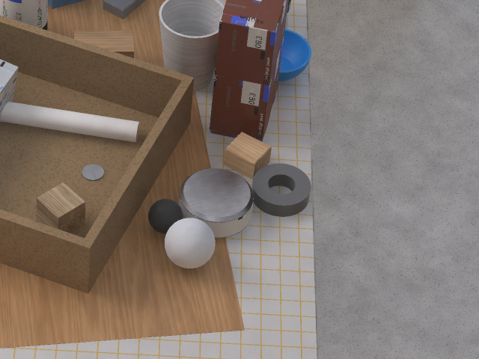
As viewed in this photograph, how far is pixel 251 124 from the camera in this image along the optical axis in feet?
7.375

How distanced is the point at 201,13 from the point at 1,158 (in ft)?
1.019

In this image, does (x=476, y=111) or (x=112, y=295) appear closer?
(x=112, y=295)

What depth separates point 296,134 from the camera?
7.491 feet

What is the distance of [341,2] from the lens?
3.917m

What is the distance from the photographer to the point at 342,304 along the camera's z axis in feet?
10.958

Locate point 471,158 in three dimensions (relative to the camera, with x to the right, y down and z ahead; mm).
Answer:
(446, -41, 3625)

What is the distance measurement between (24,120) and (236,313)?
36.9 centimetres

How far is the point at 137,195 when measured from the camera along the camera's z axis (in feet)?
7.052

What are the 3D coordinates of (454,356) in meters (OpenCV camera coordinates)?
(0.374, 0.308, 3.278)

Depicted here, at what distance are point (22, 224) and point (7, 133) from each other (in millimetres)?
227

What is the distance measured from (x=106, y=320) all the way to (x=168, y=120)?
0.259m

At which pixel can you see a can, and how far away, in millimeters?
[218,200], 2146 millimeters

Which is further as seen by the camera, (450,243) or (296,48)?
(450,243)

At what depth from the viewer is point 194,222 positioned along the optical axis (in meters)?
2.091

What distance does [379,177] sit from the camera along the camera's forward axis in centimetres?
356.9

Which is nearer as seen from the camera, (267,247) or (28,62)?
(267,247)

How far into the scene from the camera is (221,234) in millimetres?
2145
